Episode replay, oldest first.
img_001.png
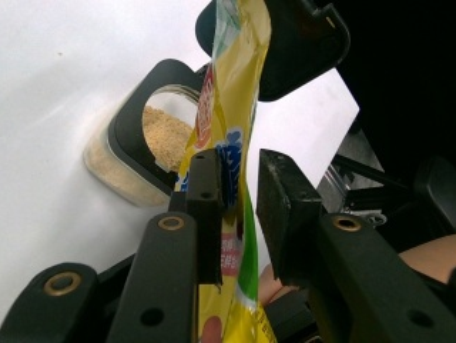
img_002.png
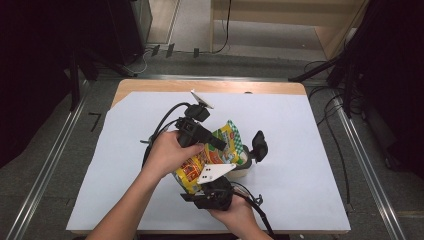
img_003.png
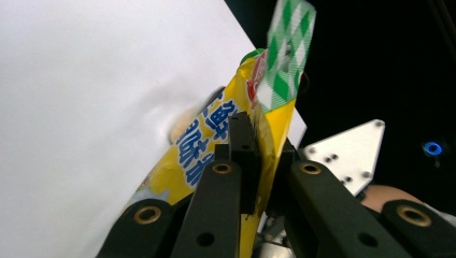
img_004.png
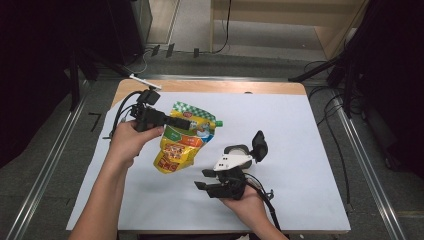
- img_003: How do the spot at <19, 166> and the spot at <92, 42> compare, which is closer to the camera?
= spot at <19, 166>
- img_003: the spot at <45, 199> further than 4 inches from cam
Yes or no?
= yes
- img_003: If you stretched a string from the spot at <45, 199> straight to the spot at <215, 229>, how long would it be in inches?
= 8.8
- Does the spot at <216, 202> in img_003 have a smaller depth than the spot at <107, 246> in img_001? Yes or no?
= yes
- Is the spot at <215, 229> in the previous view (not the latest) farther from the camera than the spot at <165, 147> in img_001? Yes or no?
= no
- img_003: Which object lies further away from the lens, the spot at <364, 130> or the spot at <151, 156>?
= spot at <151, 156>
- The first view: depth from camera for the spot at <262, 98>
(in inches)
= 8.3
